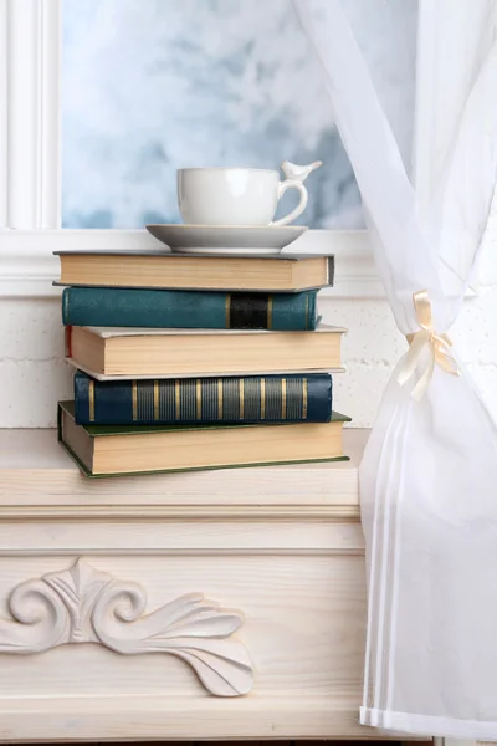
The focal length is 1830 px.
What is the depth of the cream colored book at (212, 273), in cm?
148.3
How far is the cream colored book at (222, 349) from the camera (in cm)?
147.4
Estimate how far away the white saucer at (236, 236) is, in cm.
153.0
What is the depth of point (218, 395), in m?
1.47
